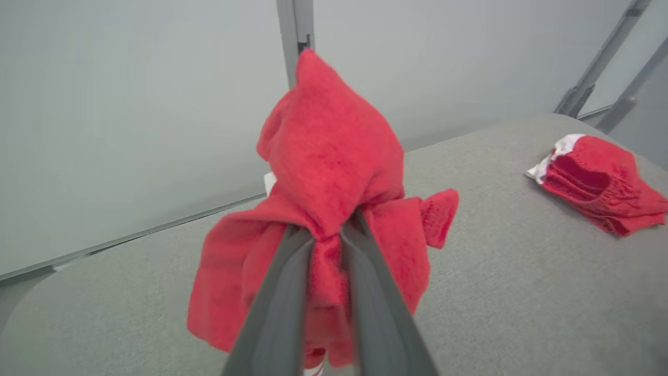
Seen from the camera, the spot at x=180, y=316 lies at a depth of 29.4 cm.
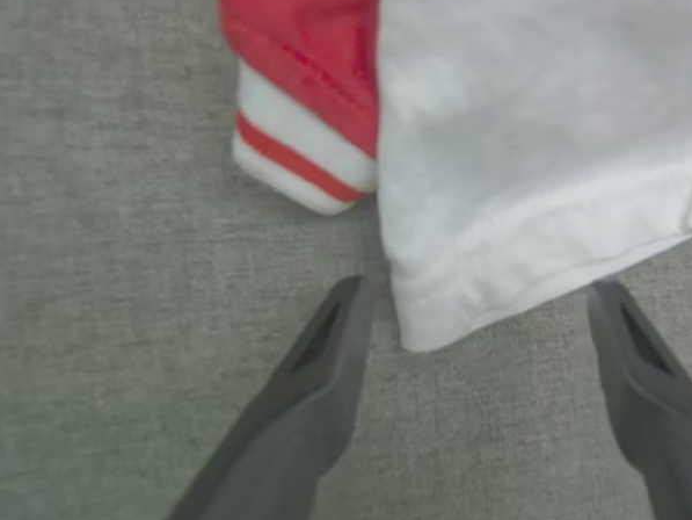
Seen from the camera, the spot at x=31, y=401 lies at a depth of 11.6 cm.
